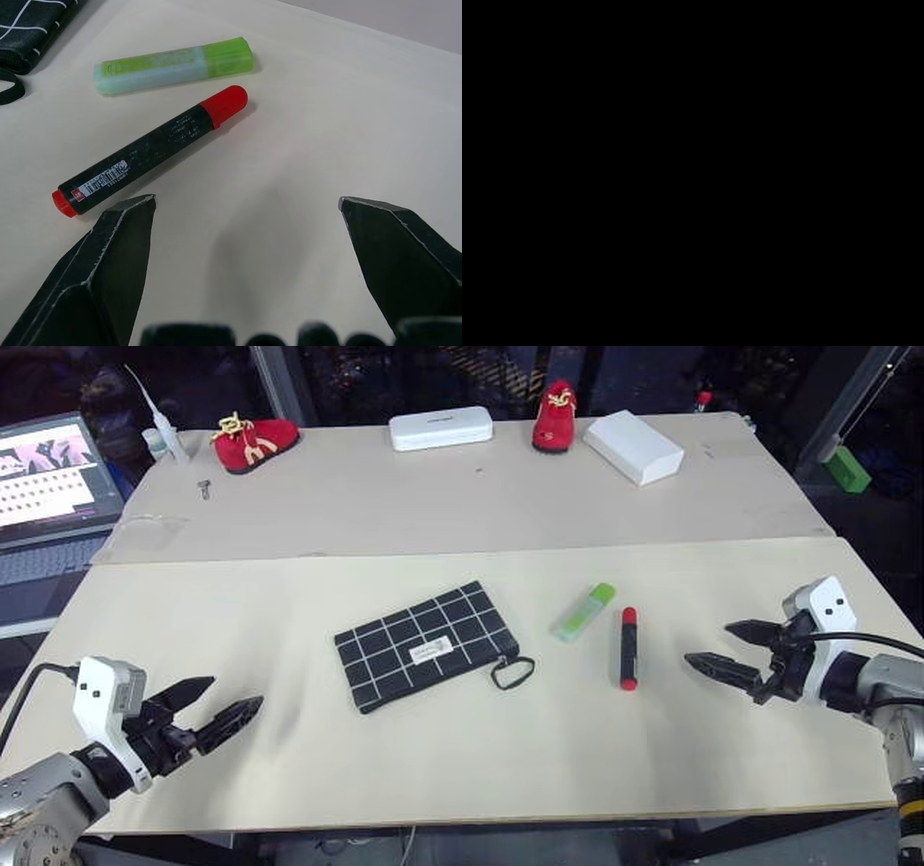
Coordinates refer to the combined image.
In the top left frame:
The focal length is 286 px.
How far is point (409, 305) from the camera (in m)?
0.07
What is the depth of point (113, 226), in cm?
7.0
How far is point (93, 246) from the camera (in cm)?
6.4
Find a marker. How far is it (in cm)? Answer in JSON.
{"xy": [151, 150], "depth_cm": 16.0}
